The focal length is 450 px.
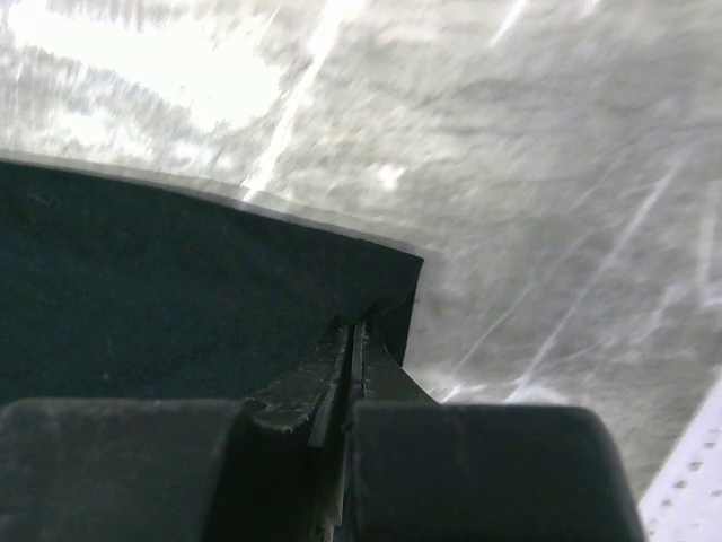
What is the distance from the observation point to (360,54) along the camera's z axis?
127 millimetres

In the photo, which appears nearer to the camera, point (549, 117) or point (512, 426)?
point (512, 426)

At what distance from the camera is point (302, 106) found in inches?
5.20

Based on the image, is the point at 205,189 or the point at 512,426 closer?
the point at 512,426

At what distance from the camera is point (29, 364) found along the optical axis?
0.167 metres

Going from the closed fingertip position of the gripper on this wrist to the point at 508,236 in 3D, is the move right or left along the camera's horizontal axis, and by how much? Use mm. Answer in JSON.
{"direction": "right", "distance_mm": 51}

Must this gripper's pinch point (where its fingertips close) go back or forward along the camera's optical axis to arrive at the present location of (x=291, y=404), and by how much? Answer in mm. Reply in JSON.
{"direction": "back", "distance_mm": 73}

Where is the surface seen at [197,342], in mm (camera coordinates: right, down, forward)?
(-63, 27, 162)

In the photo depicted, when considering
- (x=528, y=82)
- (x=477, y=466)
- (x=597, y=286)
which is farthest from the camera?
(x=597, y=286)

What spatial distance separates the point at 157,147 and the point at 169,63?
0.025 metres

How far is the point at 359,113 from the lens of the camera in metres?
0.133

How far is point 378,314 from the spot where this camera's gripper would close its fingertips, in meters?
0.010

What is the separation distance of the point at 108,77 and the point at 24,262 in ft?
0.236

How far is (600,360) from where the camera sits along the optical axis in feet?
0.530

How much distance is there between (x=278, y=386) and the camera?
0.283 ft

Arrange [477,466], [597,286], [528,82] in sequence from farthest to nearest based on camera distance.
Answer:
[597,286] > [528,82] > [477,466]

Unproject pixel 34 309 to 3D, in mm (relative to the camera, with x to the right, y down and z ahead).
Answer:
(-121, 15, 158)

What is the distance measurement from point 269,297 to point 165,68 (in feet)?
0.254

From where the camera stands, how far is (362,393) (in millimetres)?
82

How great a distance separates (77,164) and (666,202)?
0.188m

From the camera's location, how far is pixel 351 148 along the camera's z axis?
0.447 feet

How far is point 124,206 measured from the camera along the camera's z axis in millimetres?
144

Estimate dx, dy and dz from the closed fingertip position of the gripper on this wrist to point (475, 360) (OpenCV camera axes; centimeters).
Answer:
(4.4, 1.5, 1.3)

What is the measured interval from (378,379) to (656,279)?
0.115 m

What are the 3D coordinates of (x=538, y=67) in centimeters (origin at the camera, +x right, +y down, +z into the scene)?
(4.9, -5.8, 12.7)

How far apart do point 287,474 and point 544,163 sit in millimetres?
121

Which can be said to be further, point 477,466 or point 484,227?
point 484,227
